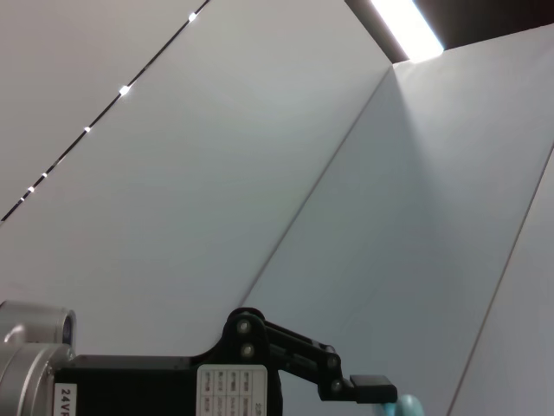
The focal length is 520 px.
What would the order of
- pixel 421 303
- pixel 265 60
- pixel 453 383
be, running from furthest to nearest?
pixel 265 60
pixel 421 303
pixel 453 383

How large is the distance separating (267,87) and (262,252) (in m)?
0.29

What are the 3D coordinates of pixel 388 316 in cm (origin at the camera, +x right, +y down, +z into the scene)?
(13.4, 13.6, 66.7)

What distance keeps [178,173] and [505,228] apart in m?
0.47

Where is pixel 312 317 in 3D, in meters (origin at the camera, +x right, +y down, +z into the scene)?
(0.041, 0.154, 0.746)

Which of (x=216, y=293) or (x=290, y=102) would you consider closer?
(x=216, y=293)

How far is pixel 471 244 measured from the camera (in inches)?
25.49

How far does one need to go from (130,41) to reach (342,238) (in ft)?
1.44

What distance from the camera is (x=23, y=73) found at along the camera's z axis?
2.237ft

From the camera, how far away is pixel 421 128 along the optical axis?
0.89 meters

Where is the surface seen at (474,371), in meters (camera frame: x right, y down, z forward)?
(0.195, 0.165, 0.537)

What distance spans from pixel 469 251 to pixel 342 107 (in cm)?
46.8

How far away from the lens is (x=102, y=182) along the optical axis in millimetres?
736

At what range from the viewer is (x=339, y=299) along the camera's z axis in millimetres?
744

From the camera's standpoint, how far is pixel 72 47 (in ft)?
2.39

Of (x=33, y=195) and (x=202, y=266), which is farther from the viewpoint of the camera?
(x=202, y=266)

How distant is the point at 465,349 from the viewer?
564mm

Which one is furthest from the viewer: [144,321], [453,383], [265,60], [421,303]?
[265,60]

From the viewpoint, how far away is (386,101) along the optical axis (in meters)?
1.03

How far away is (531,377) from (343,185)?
19.55 inches

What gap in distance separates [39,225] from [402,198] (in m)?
0.51

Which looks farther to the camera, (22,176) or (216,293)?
(216,293)

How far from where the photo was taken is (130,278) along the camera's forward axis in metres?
0.75
